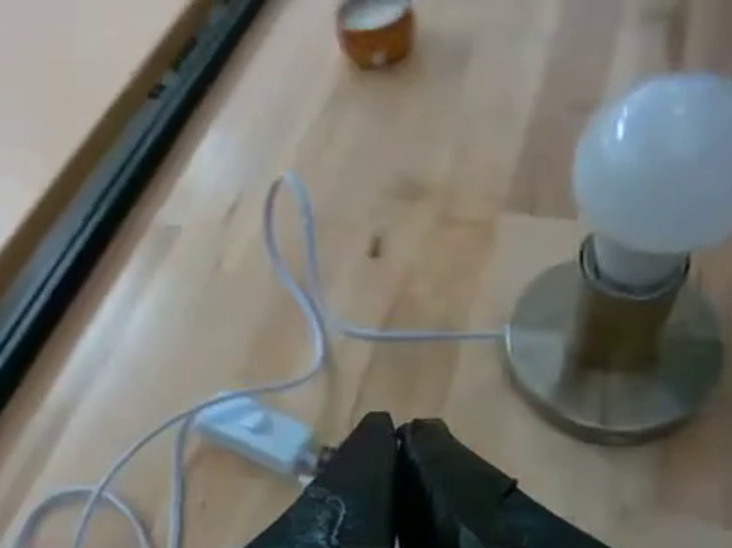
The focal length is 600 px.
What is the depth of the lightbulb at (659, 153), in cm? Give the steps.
Real size ≈ 5.9 cm
Opposite edges: (625, 96), (715, 244)
Size in the image = √((715 - 625)² + (244 - 96)²) = 173 px
Distance = focal length × real size / size in the image = 600 × 5.9 / 173 = 20.5 cm
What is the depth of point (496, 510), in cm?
6.8
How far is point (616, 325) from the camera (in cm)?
25.8
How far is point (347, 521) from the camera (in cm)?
6.6
